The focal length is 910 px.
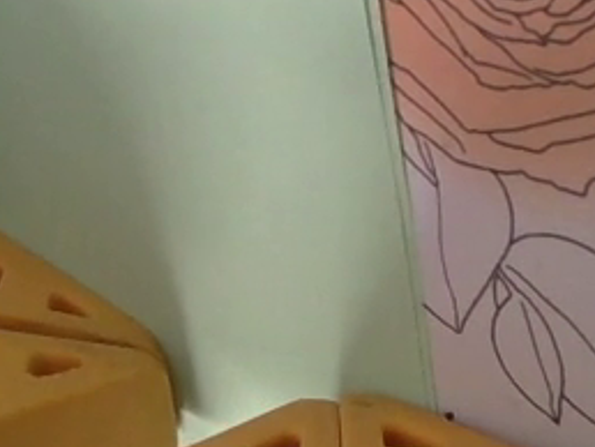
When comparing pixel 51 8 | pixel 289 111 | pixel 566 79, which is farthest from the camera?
pixel 51 8

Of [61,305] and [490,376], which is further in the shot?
[61,305]

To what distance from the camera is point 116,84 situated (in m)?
0.101

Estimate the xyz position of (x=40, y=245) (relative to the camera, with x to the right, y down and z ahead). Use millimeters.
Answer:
(-35, 3, 127)

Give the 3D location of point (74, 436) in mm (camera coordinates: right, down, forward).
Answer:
(-23, 22, 99)

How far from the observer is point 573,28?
0.062 meters

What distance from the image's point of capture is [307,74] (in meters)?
0.081

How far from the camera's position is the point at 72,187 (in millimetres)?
116

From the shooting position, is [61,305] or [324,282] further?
[61,305]

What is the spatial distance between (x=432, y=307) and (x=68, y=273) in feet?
0.199

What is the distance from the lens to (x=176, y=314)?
110 millimetres

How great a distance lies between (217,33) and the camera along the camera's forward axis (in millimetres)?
87

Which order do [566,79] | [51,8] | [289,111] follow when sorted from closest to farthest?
1. [566,79]
2. [289,111]
3. [51,8]

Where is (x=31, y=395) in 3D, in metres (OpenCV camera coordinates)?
(-0.027, 0.017, 0.096)

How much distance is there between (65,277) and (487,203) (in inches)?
2.72

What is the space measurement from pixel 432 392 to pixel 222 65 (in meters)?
0.037

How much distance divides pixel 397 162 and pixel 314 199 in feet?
0.038

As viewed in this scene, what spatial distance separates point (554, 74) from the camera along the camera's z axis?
0.064 m

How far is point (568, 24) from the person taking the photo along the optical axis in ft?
0.203

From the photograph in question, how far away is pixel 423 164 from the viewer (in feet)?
0.249

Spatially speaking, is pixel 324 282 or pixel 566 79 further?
pixel 324 282

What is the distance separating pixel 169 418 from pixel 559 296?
0.056 metres

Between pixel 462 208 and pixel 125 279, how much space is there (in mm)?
54
